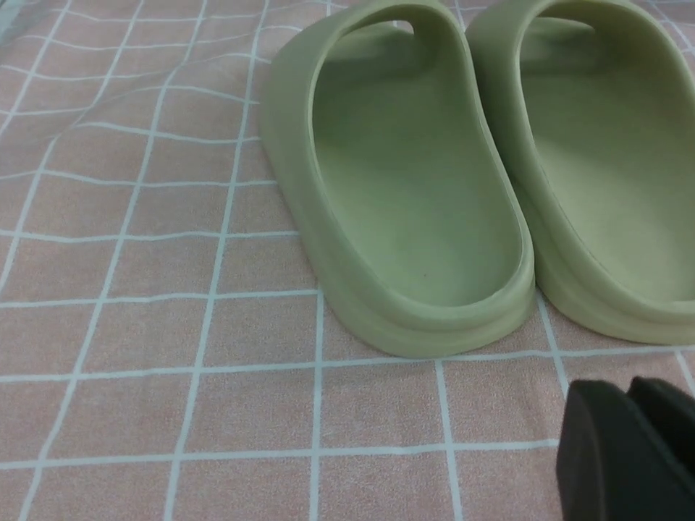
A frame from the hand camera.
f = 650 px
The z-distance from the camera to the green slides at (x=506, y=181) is 0.28 metres.
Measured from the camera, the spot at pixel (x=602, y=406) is 0.10 metres away.
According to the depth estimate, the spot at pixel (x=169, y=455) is 0.24 metres from the camera.
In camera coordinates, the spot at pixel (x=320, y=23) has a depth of 0.34 metres.
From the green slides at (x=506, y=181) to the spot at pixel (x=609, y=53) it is 0.12 metres.
